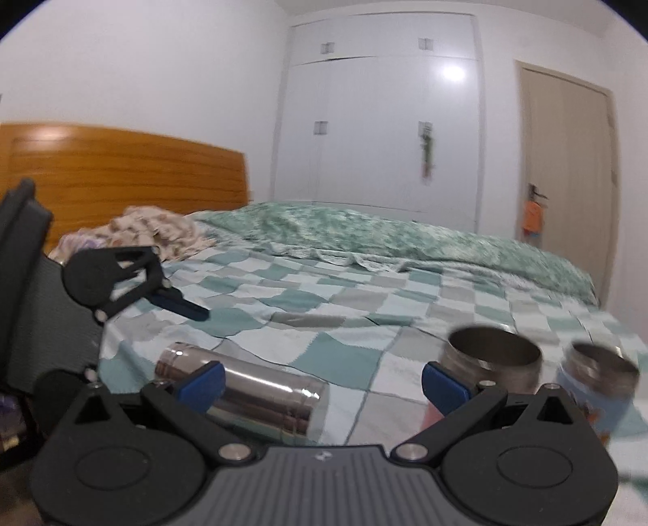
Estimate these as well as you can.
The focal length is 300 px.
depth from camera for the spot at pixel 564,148 59.1 in.
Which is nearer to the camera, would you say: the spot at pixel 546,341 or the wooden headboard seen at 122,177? The spot at pixel 546,341.
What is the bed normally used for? It is used for sleeping or resting on.
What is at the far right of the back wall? A closed beige door
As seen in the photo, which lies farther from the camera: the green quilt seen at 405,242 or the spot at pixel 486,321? The green quilt seen at 405,242.
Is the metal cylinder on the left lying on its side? Yes, it is.
